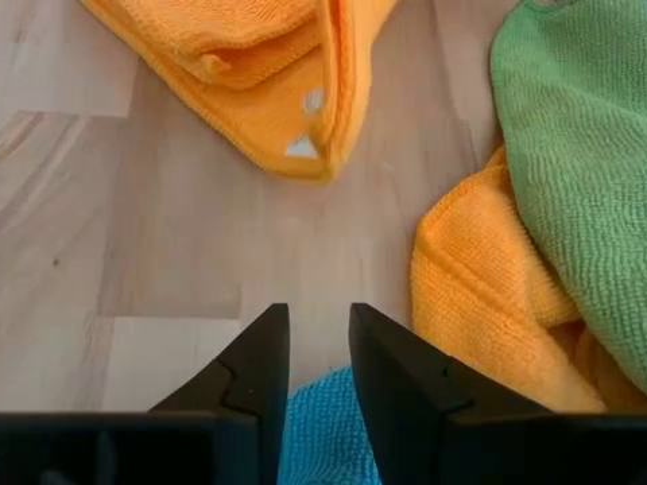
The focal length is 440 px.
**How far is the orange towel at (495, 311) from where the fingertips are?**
Around 63 mm

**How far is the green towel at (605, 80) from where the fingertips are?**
Around 187 mm

